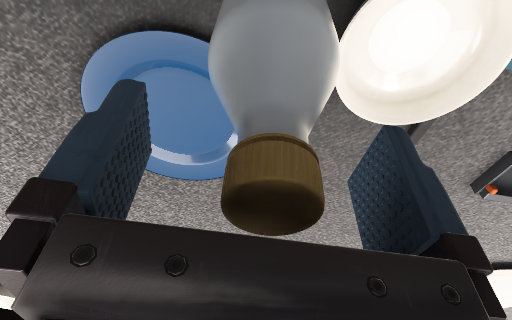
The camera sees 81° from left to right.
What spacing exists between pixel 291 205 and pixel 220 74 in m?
0.07

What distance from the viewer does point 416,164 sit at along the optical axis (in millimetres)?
108

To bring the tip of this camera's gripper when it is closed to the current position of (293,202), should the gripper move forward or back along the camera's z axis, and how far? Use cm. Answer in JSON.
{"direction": "back", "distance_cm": 3.8}

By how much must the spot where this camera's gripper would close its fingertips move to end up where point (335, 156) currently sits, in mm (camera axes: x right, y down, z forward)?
(117, 4, 318)

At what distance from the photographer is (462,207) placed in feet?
1.73

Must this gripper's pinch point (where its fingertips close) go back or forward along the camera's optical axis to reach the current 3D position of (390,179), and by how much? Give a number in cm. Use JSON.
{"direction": "back", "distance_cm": 1.9}

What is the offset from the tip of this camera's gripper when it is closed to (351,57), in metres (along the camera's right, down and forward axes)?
(0.099, -0.099, 0.185)

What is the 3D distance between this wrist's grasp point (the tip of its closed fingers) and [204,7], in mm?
229

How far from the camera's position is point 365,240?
0.401 feet

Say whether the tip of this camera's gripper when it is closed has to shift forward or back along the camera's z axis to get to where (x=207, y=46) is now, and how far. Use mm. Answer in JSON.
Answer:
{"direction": "forward", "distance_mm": 183}

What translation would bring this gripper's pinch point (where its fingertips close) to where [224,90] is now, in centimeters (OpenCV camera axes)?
(-1.6, -2.1, 0.2)

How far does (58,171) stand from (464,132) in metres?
0.47

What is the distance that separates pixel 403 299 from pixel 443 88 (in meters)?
0.33

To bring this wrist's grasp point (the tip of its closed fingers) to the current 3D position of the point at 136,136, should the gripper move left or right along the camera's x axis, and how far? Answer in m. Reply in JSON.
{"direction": "left", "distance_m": 0.046}

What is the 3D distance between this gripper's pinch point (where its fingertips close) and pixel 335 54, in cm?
5.4

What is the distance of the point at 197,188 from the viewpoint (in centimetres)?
52.2

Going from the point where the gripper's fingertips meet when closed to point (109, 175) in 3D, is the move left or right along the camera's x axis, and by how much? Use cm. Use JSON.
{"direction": "left", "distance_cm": 4.5}

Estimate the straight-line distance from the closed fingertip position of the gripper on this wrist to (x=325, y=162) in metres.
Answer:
0.34

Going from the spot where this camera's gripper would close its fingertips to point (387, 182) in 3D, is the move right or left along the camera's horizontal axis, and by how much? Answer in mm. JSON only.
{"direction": "right", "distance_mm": 47}

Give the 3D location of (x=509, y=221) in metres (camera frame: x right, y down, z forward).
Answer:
(0.469, 0.114, 0.554)
